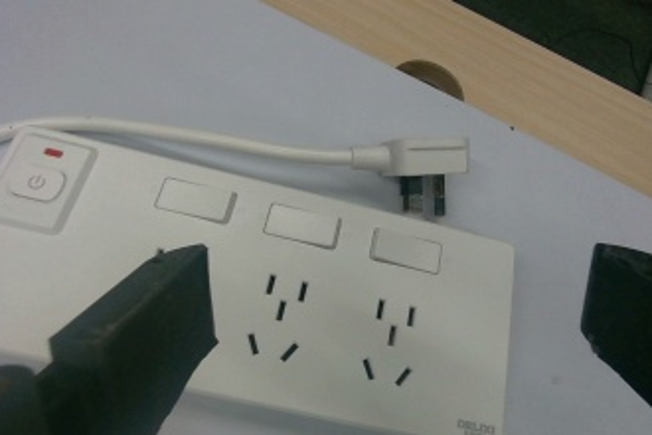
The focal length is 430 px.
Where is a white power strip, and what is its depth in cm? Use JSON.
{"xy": [362, 293], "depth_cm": 17.0}
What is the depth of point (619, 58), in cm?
116.1
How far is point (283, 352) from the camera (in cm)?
15.9
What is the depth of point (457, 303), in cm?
17.5
